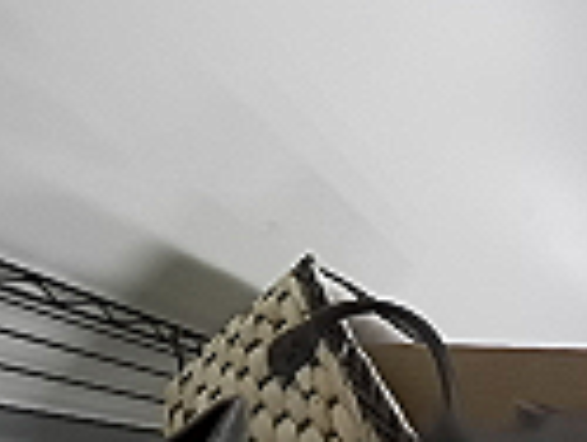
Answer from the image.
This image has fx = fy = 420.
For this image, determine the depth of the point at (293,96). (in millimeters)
approx. 436 millimeters
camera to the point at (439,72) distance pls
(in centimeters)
approx. 49.9 centimeters
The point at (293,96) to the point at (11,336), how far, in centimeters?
approx. 38.4 centimeters
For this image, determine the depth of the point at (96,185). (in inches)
approx. 15.8 inches
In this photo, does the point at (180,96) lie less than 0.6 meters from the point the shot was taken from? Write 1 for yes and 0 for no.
1
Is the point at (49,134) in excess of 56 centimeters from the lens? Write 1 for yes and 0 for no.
0
